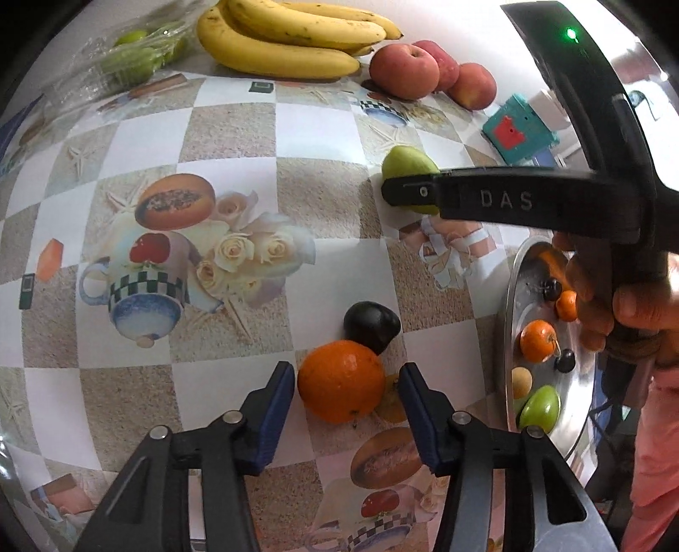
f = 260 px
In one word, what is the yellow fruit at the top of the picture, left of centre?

Bananas

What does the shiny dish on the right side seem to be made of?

Silvery metal

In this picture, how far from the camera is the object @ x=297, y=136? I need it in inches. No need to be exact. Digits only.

6

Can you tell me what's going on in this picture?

Two dark gripper jaws are positioned around a piece of fruit on a checkered, printed tablecloth, with more fruit around it and a person's hand holding a black device at the right.

